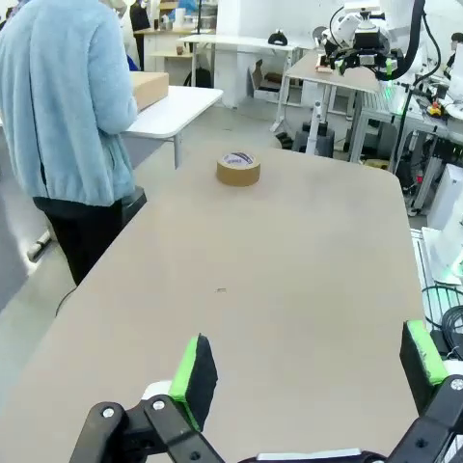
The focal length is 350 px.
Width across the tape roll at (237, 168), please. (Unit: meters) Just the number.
0.104
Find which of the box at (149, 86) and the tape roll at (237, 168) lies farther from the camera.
box
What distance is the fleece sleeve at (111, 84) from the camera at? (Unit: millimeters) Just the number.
667
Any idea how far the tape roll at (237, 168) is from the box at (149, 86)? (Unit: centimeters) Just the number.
74.4
